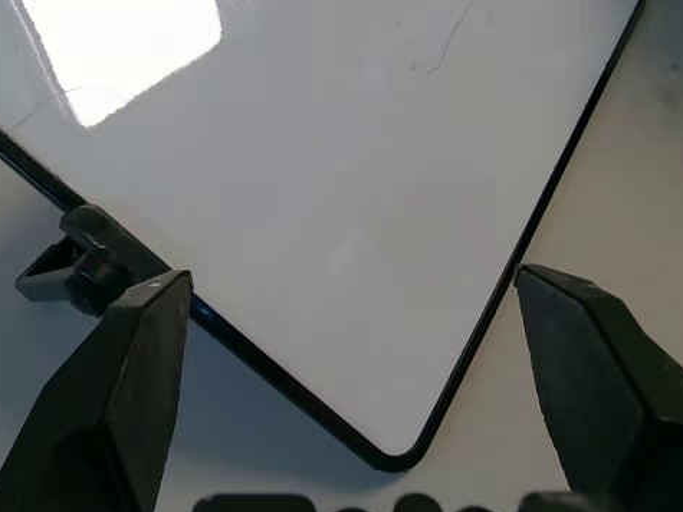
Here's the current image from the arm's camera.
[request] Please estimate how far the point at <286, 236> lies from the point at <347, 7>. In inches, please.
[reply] Best guess: 2.1 in.
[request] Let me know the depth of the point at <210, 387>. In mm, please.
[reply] Maybe 174 mm.
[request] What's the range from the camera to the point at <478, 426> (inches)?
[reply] Estimated at 6.5 in.
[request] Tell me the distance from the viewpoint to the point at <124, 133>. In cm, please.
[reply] About 8.9 cm from the camera.
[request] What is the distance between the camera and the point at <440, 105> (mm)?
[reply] It's roughly 129 mm from the lens.
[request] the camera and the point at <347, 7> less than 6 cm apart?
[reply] No.
